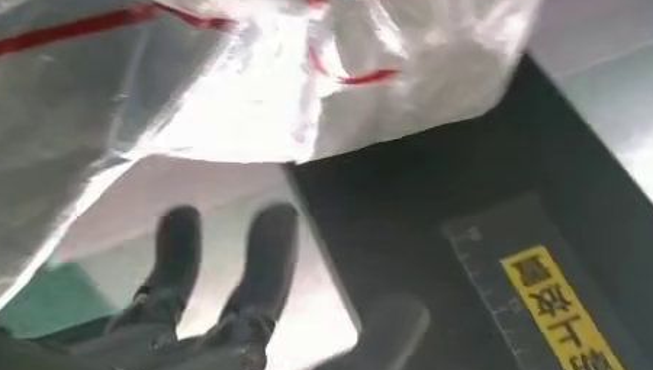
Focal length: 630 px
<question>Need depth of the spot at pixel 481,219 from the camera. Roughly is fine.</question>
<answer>It's about 0.26 m away.</answer>
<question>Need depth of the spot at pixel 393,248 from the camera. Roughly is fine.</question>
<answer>It's about 0.26 m away.</answer>
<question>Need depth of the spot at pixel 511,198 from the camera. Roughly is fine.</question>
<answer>It's about 0.26 m away.</answer>
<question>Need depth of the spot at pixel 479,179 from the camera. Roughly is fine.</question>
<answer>It's about 0.27 m away.</answer>
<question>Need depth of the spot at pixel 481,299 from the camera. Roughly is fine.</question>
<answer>It's about 0.24 m away.</answer>
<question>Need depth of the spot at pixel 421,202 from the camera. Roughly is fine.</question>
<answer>It's about 0.27 m away.</answer>
